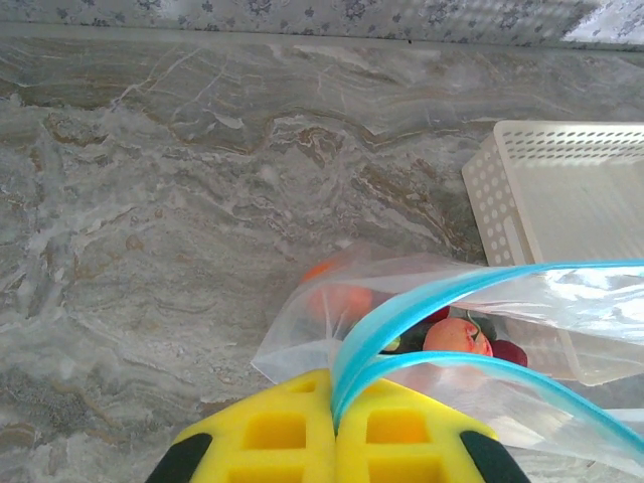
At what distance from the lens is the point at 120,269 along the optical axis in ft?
1.09

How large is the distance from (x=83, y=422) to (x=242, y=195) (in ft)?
0.74

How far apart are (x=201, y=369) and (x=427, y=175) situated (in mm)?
309

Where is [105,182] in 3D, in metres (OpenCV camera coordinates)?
(-0.200, -0.054, 0.353)

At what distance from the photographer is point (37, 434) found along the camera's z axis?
284mm

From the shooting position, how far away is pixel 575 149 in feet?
1.55

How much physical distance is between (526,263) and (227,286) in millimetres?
274

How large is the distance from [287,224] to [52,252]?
0.20 meters

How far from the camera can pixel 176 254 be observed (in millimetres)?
350

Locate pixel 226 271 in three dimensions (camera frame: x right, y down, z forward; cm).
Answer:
(-9.0, 2.6, 35.7)

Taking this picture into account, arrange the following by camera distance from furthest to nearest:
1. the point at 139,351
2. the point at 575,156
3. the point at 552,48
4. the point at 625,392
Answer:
the point at 552,48, the point at 575,156, the point at 625,392, the point at 139,351

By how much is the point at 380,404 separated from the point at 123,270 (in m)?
0.32

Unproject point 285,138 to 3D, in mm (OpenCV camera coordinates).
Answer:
(-44, -109, 416)

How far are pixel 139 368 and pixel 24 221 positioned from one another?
15.7 cm

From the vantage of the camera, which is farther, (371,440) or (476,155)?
(476,155)

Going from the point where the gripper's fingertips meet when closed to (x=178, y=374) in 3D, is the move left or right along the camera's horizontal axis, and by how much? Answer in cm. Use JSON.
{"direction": "left", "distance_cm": 12.2}

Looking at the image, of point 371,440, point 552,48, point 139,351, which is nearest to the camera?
point 371,440

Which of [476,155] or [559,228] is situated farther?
[559,228]

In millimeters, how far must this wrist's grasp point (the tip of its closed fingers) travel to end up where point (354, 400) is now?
21

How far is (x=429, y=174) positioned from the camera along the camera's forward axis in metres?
0.45

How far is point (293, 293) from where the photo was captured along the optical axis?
0.37 m

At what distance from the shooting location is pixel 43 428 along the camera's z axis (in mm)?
286

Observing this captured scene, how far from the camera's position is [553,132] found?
1.392ft

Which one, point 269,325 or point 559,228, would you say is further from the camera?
point 559,228

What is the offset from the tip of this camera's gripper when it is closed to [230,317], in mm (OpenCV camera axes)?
(-85, 31, 252)

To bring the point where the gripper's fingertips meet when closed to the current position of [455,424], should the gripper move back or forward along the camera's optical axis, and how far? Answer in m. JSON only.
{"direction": "back", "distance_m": 0.028}

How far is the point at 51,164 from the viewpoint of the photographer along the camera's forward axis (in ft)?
1.14
